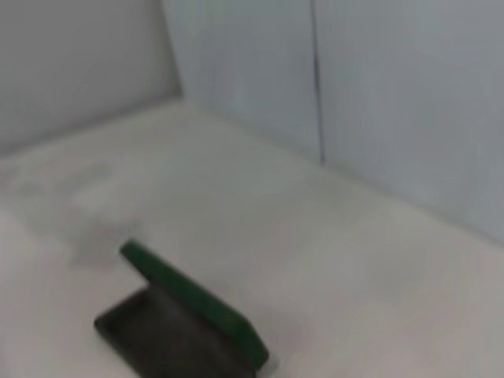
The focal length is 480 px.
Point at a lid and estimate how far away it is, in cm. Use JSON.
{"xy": [231, 323], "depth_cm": 34.5}
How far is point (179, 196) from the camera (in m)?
0.659
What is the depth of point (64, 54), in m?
0.840
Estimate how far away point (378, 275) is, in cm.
48.1
